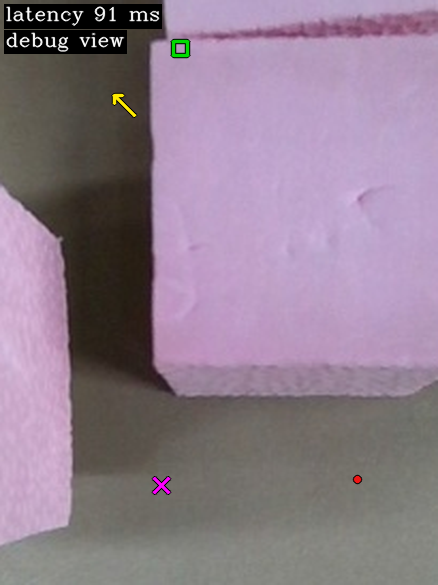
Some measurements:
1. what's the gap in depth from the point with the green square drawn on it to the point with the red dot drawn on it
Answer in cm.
4.2cm
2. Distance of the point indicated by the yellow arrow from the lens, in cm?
22.7cm
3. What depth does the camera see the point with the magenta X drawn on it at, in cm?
20.6cm
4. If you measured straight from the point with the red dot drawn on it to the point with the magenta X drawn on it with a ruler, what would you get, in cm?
5.0cm
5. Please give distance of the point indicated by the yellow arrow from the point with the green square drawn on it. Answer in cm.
6.6cm
